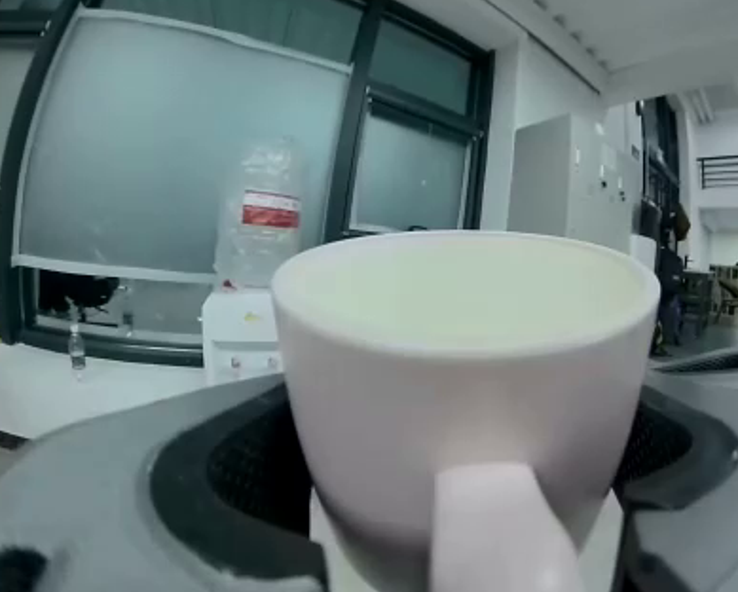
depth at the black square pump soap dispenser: Black square pump soap dispenser not visible.
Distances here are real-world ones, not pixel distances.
distance from point (x=708, y=205) to point (x=410, y=477): 24 feet.
camera proximity point (x=664, y=247) vs the dispenser: The dispenser.
